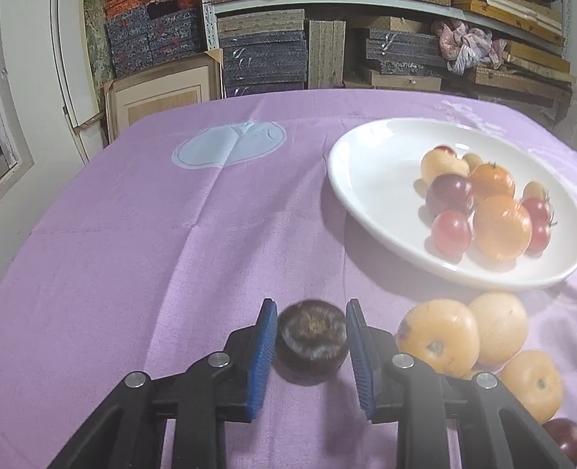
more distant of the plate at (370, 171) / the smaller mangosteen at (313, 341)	the plate
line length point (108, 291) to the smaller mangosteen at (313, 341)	176 mm
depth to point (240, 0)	896 mm
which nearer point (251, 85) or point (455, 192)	point (455, 192)
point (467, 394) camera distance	59 mm
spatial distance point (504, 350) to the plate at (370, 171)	199 mm
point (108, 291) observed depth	195 mm
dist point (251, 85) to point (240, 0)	427 mm
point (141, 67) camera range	1136 mm
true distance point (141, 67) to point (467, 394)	1637 mm
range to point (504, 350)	109 mm
